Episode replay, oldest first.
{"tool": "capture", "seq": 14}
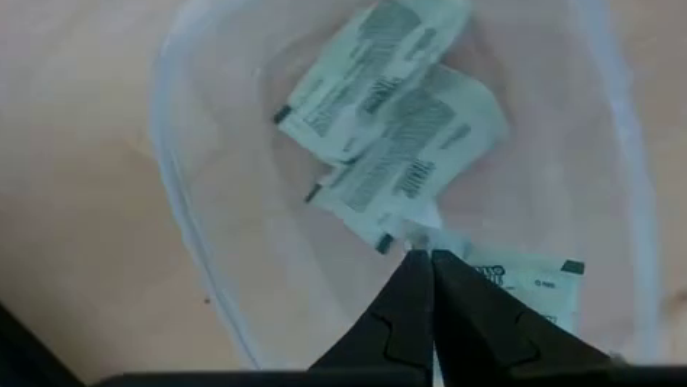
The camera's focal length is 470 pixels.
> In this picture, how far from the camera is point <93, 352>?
Judging by eye, point <93, 352> is 6.8 inches from the camera.
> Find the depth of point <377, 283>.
The distance from the camera to point <377, 283> is 6.1 inches.
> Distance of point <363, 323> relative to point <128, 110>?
Measured in 3D, the distance from point <128, 110> to point <363, 323> is 4.0 inches.
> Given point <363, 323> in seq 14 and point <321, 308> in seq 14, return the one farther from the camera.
Checking point <363, 323> in seq 14 against point <321, 308> in seq 14, the farther from the camera turns out to be point <321, 308> in seq 14.
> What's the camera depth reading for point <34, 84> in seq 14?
From where the picture was taken, point <34, 84> in seq 14 is about 5.3 inches away.
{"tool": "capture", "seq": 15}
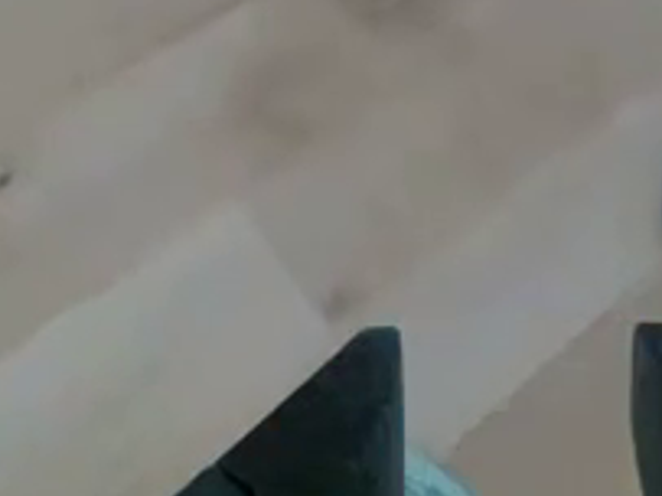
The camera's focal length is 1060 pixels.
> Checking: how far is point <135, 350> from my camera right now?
Seen from the camera, point <135, 350> lies at a depth of 11.1 inches.
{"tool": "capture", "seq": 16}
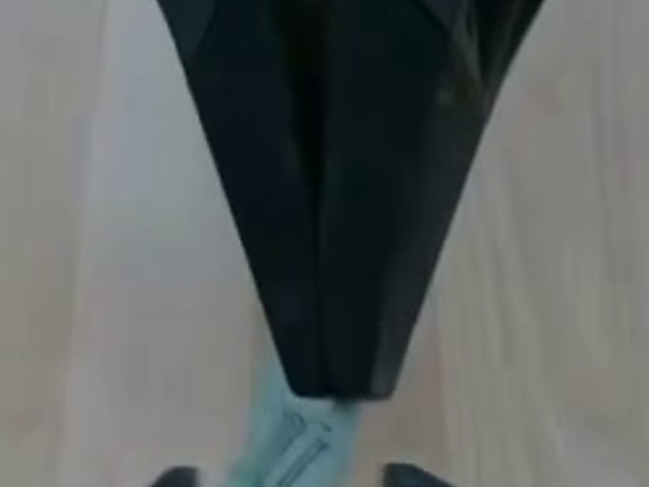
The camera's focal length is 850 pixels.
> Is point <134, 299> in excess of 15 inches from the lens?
Nope.
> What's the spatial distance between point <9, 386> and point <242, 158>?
Taking depth into account, point <9, 386> and point <242, 158> are 5.5 inches apart.
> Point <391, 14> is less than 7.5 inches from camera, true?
Yep.
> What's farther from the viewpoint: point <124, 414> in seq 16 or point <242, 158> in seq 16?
As for point <124, 414> in seq 16 and point <242, 158> in seq 16, the farther away is point <124, 414> in seq 16.
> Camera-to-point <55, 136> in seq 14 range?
The camera is separated from point <55, 136> in seq 14 by 5.5 inches.
